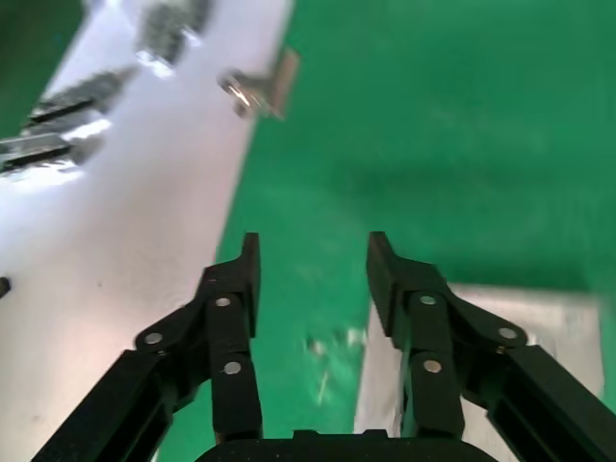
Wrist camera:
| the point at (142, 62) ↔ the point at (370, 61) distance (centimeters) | 40 |
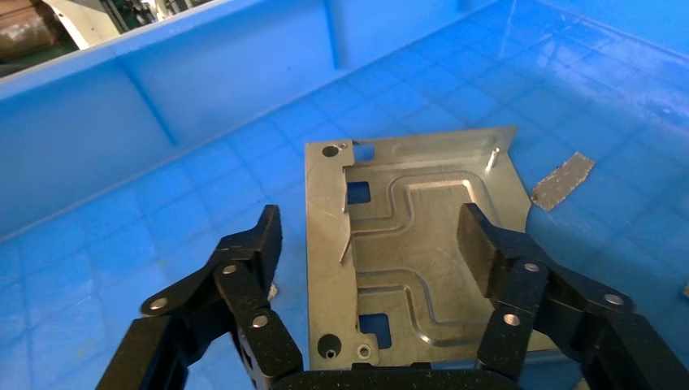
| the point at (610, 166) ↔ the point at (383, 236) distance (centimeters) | 18 |
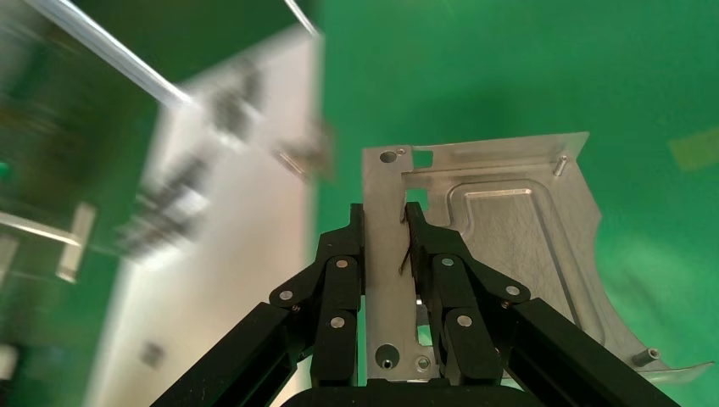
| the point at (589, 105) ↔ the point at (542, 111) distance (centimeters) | 4 |
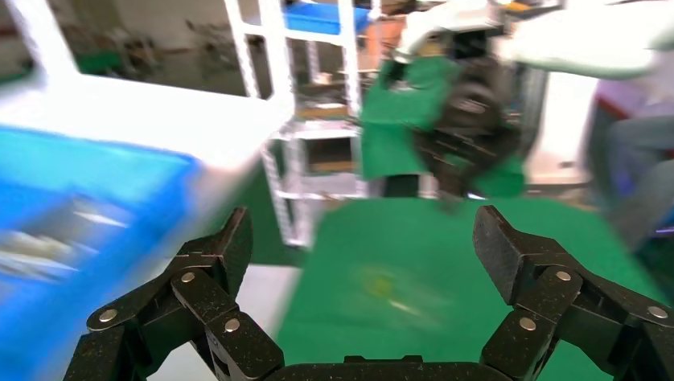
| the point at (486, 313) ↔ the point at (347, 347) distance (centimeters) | 23 |
